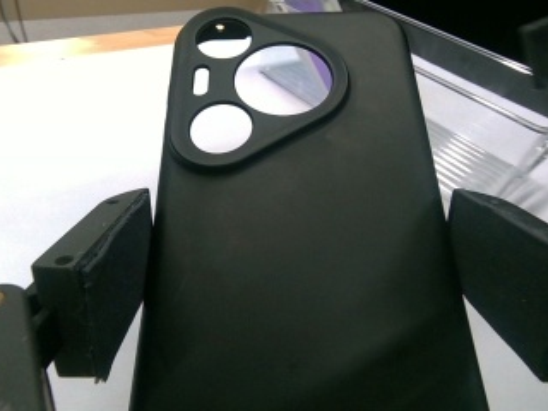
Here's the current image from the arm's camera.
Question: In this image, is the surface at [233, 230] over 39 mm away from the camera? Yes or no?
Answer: Yes

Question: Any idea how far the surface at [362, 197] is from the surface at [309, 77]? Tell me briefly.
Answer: Close to 326 mm.

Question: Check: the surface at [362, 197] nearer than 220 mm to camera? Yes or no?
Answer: Yes

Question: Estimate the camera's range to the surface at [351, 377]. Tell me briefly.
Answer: Depth: 72 mm.

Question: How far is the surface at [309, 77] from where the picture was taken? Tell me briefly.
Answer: The depth is 388 mm.

